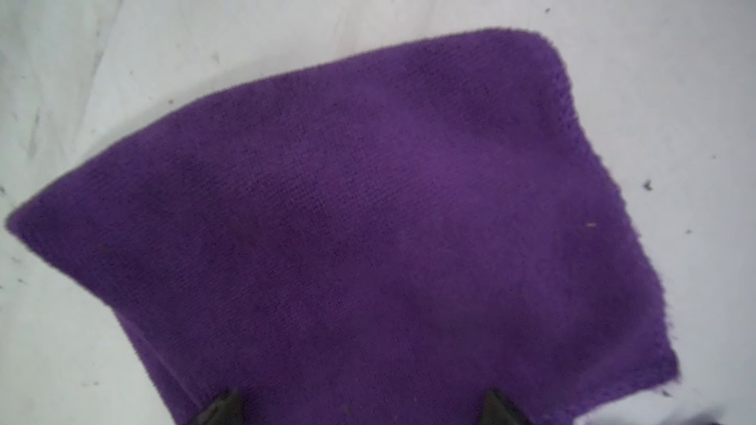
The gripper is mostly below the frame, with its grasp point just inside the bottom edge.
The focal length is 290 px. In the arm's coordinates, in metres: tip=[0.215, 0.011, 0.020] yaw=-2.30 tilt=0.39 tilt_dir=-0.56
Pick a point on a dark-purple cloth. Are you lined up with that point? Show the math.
Dark-purple cloth: at (361, 208)
Where the gripper would land: (366, 401)
Offset right in the picture ≈ -0.001 m
Offset up in the picture ≈ 0.061 m
Picture right, in the arm's axes = (cos(yaw), sin(yaw)) = (cos(-2.30), sin(-2.30)) = (-0.666, -0.746)
Picture up, in the arm's axes = (-sin(yaw), cos(yaw)) = (0.746, -0.666)
Move = offset right * picture right + offset up * picture up = -0.001 * (-0.666, -0.746) + 0.061 * (0.746, -0.666) = (0.046, -0.040) m
Target = tip + move = (0.215, 0.011) + (0.046, -0.040) = (0.261, -0.029) m
Length of the move = sqrt(0.046^2 + (-0.040)^2) = 0.061 m
Lined up (within 0.02 m)? 0.061 >= 0.02, so no
